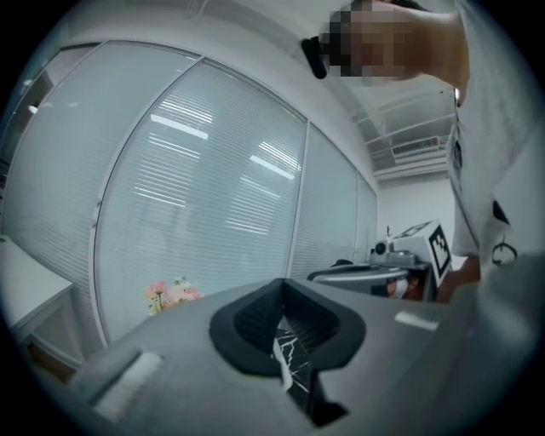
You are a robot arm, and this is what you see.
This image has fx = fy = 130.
Q1. Camera distance of pixel (296, 175)? In inches, please. A rough figure will do.
A1. 40 inches.

Q2. For this image, is the camera closer to pixel (192, 250) or not, when compared with pixel (352, 167)?
A2. Yes.

Q3. Nearer to camera: pixel (235, 263), or pixel (335, 257)?
A3. Pixel (235, 263).

Q4. How far is pixel (320, 167) from where the picture was taken? In inches, please. A rough figure will do.
A4. 47 inches.

